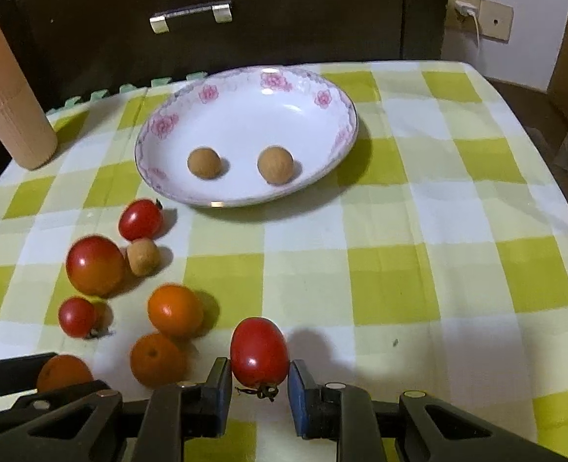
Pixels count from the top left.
### Distance from the surface at (161,250) to the surface at (76,126)?
Roughly 24.7 cm

### Compute the depth of the surface at (161,250) in camera coordinates.
Roughly 26.0 cm

### What margin of depth does the surface at (494,155) have over the surface at (484,411)?
Roughly 11.5 cm

### Measure the surface at (538,77) to the surface at (4,267), straight line.
Roughly 108.8 cm

